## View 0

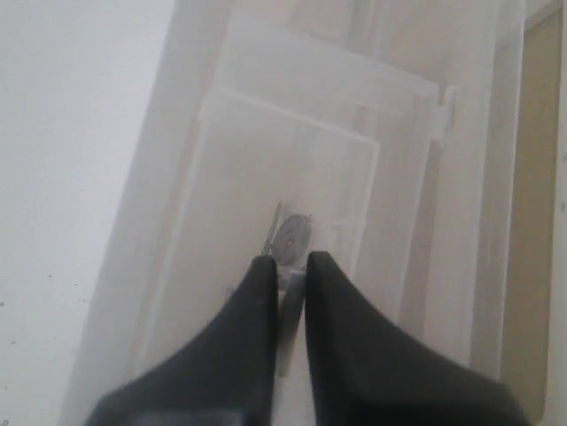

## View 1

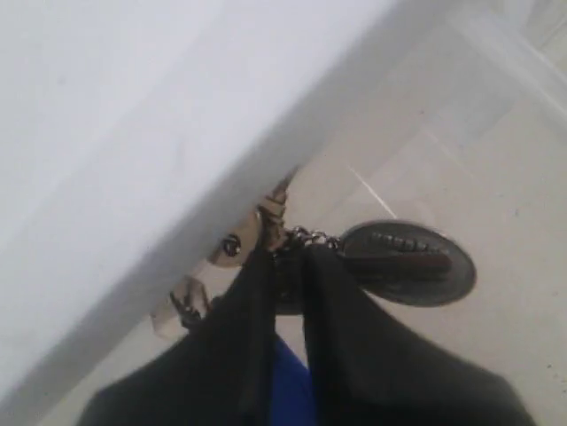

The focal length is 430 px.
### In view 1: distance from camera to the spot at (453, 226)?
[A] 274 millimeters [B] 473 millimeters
[A] 274 millimeters

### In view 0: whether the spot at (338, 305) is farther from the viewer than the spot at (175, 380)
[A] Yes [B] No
[A] Yes

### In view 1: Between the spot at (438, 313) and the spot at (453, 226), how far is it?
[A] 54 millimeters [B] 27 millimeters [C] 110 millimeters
[A] 54 millimeters

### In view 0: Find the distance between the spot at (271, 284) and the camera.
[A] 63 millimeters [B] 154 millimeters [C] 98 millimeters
[C] 98 millimeters

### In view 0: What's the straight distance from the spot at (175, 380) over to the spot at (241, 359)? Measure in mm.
11 millimeters

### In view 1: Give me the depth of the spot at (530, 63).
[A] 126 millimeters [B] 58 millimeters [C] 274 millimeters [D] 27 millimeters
[C] 274 millimeters

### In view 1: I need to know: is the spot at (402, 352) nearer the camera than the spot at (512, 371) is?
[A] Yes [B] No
[A] Yes

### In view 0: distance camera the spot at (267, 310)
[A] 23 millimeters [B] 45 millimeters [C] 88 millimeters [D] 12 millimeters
[C] 88 millimeters

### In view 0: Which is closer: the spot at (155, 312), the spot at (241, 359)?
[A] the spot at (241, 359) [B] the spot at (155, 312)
[A] the spot at (241, 359)

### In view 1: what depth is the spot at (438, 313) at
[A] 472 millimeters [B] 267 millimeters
[B] 267 millimeters

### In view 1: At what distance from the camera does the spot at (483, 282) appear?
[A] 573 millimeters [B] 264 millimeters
[B] 264 millimeters

